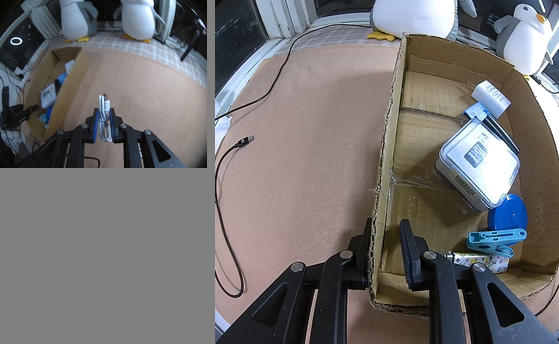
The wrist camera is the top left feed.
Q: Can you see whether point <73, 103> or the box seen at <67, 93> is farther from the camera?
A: Of point <73, 103> and the box seen at <67, 93>, the one farther from the camera is point <73, 103>.
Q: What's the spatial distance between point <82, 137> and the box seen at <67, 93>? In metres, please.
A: The Euclidean distance from point <82, 137> to the box seen at <67, 93> measures 0.130 metres.
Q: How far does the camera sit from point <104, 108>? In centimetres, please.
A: Point <104, 108> sits 11.6 centimetres from the camera.
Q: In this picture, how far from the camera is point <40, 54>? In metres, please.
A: From the viewpoint of this photo, point <40, 54> is 0.395 metres away.
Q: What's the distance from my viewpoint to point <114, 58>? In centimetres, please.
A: Along the camera's viewing axis, point <114, 58> is 22.4 centimetres out.
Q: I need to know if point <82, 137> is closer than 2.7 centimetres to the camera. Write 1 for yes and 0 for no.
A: 0
